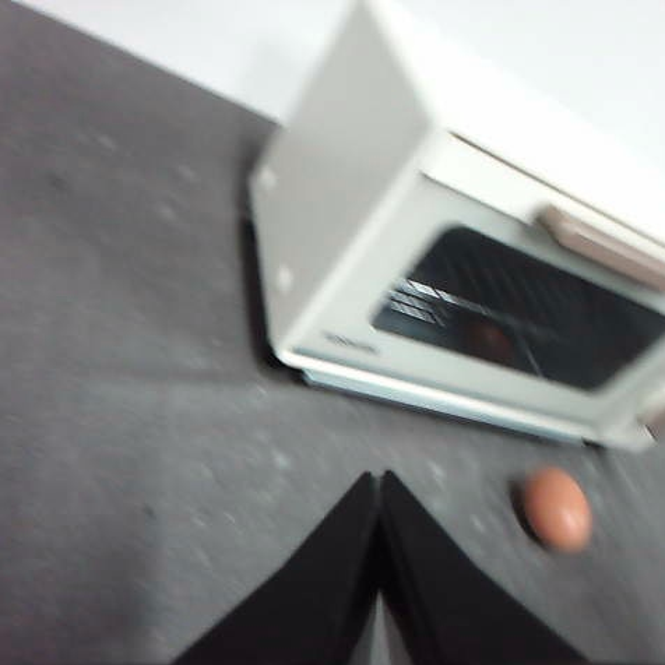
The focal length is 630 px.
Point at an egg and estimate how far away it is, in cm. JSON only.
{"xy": [558, 507], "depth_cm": 44.1}
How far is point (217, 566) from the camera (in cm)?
30.5
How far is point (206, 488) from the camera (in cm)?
33.2
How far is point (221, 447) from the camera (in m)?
0.355
